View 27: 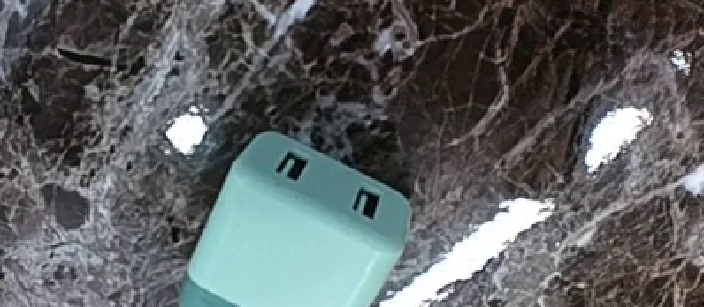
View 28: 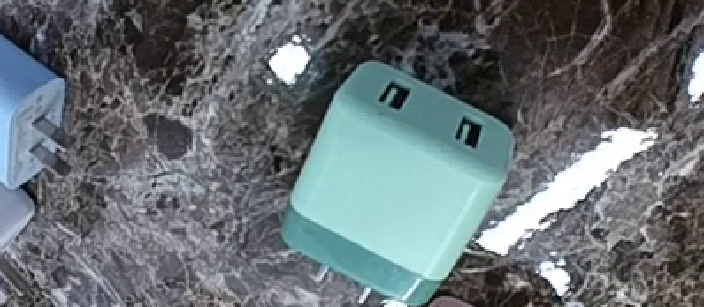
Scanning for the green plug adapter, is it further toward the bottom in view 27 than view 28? Yes
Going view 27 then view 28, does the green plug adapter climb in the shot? Yes
